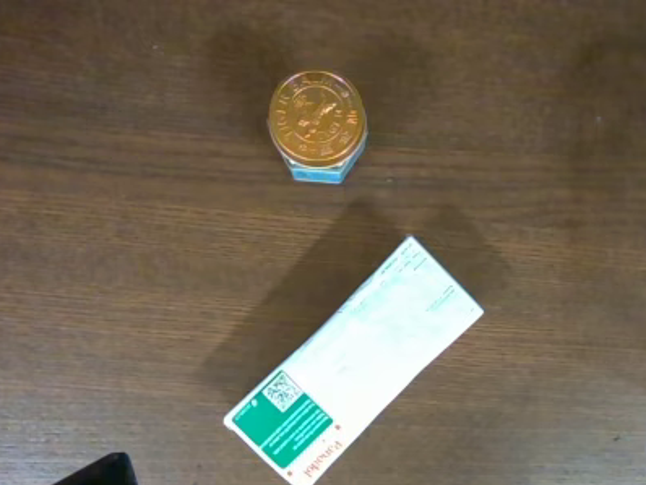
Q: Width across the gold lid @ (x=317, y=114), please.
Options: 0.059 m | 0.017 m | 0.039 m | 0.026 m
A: 0.039 m
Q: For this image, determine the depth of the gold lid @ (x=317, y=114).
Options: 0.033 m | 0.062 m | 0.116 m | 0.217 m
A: 0.217 m
